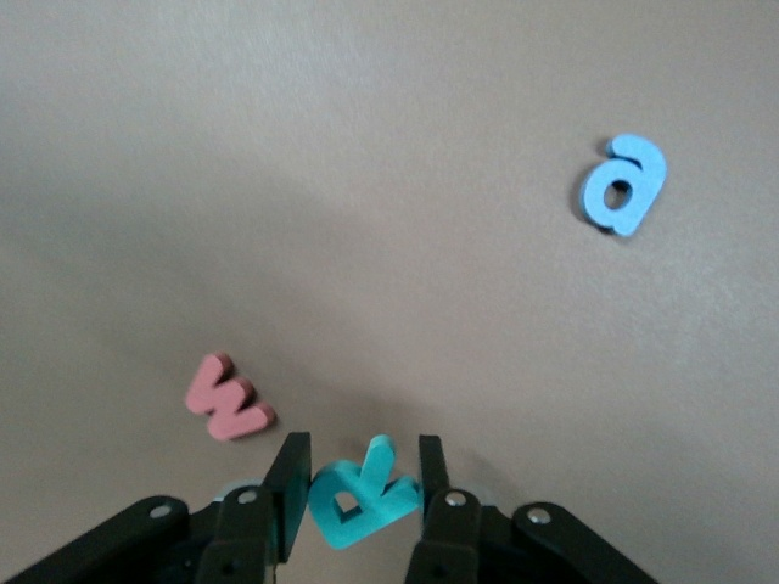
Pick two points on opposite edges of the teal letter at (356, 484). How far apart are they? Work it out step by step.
True size ≈ 2.5 cm
Opposite edges: (343, 460), (381, 528)
Size in the image = √((381 - 343)² + (528 - 460)²) = 78 px
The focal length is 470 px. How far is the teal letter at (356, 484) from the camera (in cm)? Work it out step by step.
Distance = focal length × true size / size in the image = 470 × 2.5 / 78 = 15.1 cm
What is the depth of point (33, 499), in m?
0.209
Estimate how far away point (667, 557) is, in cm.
18.7
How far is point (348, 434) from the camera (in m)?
0.194
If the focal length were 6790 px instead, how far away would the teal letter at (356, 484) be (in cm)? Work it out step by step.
Distance = focal length × true size / size in the image = 6790 × 2.5 / 78 = 217.6 cm
